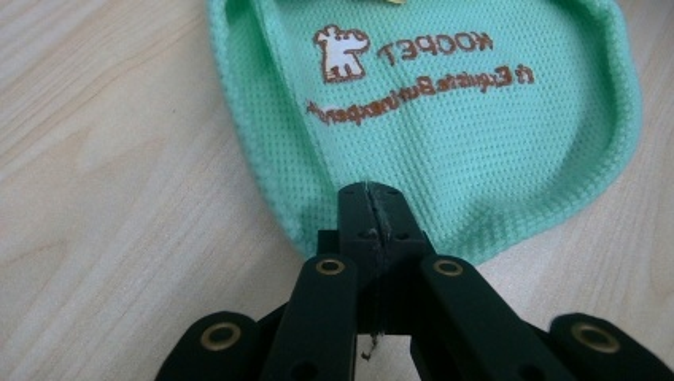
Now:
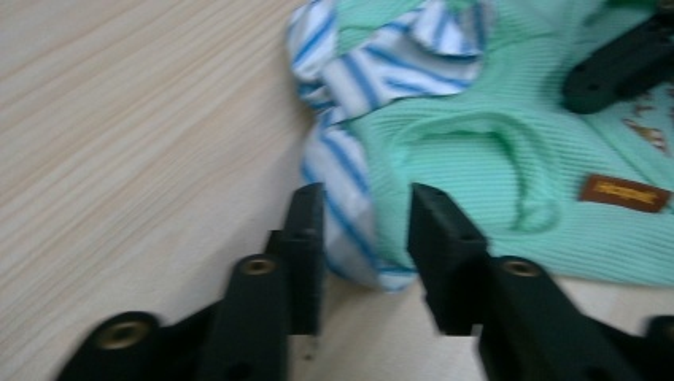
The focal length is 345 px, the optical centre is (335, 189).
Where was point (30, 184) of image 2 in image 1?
out of view
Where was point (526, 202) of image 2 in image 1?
moved
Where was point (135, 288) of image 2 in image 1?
[40, 193]
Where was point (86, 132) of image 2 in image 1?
out of view
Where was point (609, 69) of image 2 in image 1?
moved
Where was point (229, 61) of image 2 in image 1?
out of view
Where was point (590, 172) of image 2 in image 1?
moved
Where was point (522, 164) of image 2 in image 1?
moved
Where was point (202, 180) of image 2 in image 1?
[113, 72]
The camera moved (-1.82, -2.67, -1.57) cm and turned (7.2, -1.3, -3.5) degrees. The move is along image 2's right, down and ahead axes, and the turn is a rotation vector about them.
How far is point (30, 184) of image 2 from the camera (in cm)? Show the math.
Match in image 1: out of view, so can't triangulate
Depth by eye ≈ 13.6 cm
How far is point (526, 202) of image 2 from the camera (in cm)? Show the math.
Match in image 1: it moved, so can't triangulate
Depth by eye ≈ 14.5 cm
